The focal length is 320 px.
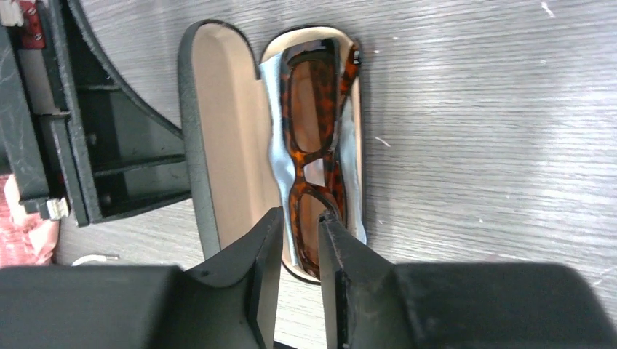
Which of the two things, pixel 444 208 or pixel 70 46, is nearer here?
pixel 70 46

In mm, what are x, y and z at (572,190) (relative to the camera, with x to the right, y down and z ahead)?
(131, 6, 152)

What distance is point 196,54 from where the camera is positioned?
137mm

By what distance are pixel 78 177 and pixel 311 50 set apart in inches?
4.87

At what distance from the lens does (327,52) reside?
0.518ft

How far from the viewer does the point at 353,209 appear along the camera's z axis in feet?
0.626

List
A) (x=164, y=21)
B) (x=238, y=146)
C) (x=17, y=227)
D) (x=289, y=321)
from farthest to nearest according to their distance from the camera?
(x=17, y=227) → (x=289, y=321) → (x=164, y=21) → (x=238, y=146)

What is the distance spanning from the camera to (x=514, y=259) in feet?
0.562

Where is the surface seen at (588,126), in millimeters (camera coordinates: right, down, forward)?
(131, -24, 143)

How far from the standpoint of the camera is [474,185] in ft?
0.559

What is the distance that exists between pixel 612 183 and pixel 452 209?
0.229ft

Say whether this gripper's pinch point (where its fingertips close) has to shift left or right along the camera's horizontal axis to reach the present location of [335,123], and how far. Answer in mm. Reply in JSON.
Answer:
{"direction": "right", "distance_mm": 19}

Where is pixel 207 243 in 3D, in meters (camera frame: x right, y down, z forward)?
(-0.049, 0.032, 0.156)

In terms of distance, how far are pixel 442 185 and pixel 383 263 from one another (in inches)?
4.36

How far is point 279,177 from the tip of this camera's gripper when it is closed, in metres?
0.038

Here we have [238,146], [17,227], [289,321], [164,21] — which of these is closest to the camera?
[238,146]

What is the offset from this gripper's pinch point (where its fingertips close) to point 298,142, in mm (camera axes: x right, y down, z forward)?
(0, -38, 20)

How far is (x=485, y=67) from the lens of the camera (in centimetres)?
15.4

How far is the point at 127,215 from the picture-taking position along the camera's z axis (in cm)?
15.4

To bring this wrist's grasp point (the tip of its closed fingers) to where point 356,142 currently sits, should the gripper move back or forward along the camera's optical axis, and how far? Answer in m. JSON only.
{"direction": "forward", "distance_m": 0.032}

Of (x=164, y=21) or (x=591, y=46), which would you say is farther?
(x=164, y=21)

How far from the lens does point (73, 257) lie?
1.243ft

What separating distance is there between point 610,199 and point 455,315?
0.569 ft

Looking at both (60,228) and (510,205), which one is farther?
(60,228)

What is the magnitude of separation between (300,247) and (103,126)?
119mm

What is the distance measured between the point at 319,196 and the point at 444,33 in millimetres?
105

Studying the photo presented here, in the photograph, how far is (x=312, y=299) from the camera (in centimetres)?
23.9
